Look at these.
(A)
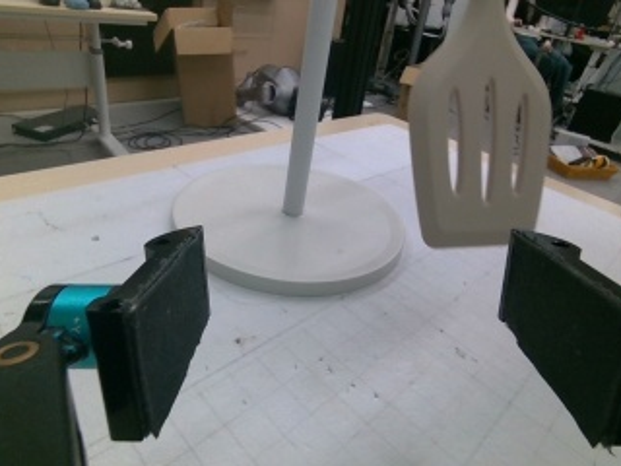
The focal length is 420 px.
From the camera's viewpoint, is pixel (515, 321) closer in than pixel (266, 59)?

Yep

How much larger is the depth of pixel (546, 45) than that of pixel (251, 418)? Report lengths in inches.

126.3 inches

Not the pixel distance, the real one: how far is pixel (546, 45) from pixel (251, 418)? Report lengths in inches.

161.8 inches

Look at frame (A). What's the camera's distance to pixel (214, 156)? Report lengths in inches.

19.6 inches

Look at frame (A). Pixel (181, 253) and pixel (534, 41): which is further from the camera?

Pixel (534, 41)

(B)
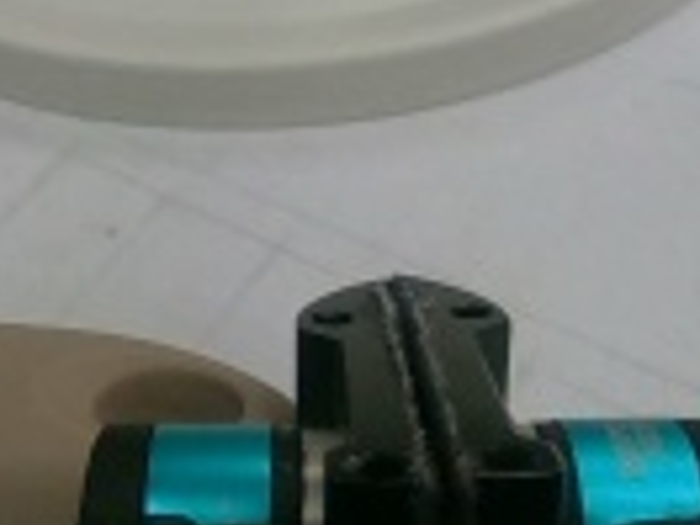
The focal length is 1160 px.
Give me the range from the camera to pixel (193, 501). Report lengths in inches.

3.2 inches

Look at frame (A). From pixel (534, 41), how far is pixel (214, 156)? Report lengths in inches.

154.9 inches

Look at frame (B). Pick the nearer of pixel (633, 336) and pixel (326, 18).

Pixel (633, 336)

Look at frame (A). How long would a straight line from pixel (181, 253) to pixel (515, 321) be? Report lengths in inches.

3.1 inches

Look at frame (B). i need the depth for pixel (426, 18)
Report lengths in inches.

7.1 inches

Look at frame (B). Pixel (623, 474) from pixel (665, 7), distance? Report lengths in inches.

4.9 inches

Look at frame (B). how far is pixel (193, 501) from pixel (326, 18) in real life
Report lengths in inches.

4.4 inches

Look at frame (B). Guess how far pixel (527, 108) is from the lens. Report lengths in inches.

7.1 inches

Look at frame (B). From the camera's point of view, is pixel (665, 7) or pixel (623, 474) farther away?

Pixel (665, 7)

